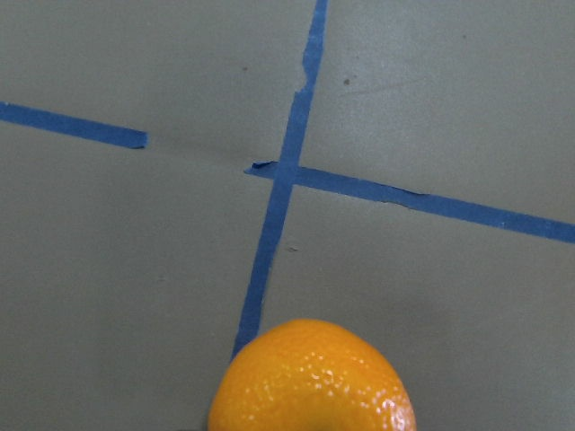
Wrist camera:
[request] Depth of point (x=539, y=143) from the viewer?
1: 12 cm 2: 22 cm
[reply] 2: 22 cm
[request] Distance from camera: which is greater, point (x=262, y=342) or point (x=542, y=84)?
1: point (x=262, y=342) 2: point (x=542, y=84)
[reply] 2: point (x=542, y=84)
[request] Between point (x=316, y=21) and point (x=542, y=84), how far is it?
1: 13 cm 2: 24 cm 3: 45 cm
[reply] 1: 13 cm
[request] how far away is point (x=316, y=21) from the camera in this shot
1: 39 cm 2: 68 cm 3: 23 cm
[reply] 3: 23 cm
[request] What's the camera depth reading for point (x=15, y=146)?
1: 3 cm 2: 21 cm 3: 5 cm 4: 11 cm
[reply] 2: 21 cm
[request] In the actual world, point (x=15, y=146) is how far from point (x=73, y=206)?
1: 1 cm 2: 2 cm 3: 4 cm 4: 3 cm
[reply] 3: 4 cm
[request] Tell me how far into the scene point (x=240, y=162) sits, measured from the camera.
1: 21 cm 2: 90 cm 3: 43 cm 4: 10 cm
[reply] 1: 21 cm
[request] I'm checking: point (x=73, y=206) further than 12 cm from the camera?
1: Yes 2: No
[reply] 1: Yes
